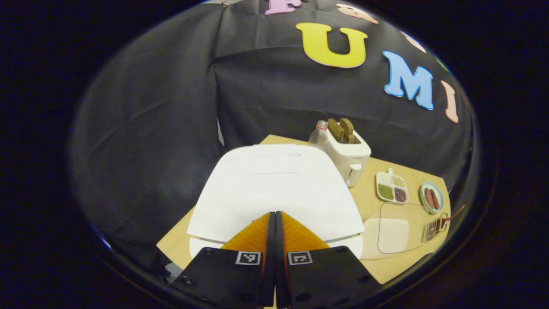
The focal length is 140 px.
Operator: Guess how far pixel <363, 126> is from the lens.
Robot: approximately 60.5 centimetres
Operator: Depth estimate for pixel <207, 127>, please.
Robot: approximately 77.9 centimetres
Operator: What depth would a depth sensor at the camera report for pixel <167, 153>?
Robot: approximately 57.7 centimetres
